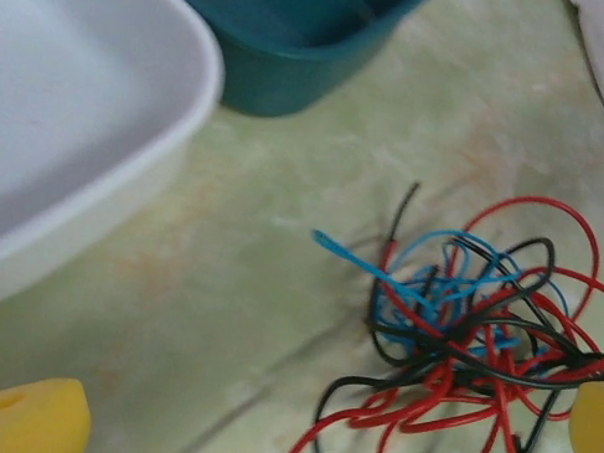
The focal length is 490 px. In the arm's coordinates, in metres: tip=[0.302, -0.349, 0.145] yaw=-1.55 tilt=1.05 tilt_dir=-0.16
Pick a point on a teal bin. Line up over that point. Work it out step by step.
Teal bin: at (302, 3)
Where the gripper would land: (235, 438)
Offset right in the image ≈ 0.016 m
Offset up in the image ≈ 0.266 m
Image right, in the arm's axes = (cos(yaw), sin(yaw)) = (cos(-1.55), sin(-1.55)) = (0.021, -1.000)
Image up, in the arm's axes = (-sin(yaw), cos(yaw)) = (1.000, 0.021)
Move = offset right * image right + offset up * image up = 0.016 * (0.021, -1.000) + 0.266 * (1.000, 0.021) = (0.266, -0.010) m
Goal = tip + move = (0.302, -0.349) + (0.266, -0.010) = (0.568, -0.359) m
Length of the move = sqrt(0.266^2 + (-0.010)^2) = 0.266 m
Lined up before moving (within 0.02 m)? 0.266 >= 0.02, so no
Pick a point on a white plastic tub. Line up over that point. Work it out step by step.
White plastic tub: at (72, 73)
Where the gripper would land: (235, 438)
Offset right in the image ≈ -0.103 m
Offset up in the image ≈ 0.167 m
Image right, in the arm's axes = (cos(yaw), sin(yaw)) = (cos(-1.55), sin(-1.55)) = (0.021, -1.000)
Image up, in the arm's axes = (-sin(yaw), cos(yaw)) = (1.000, 0.021)
Move = offset right * image right + offset up * image up = -0.103 * (0.021, -1.000) + 0.167 * (1.000, 0.021) = (0.165, 0.107) m
Goal = tip + move = (0.302, -0.349) + (0.165, 0.107) = (0.467, -0.242) m
Length of the move = sqrt(0.165^2 + 0.107^2) = 0.197 m
Lined up before moving (within 0.02 m)? 0.197 >= 0.02, so no
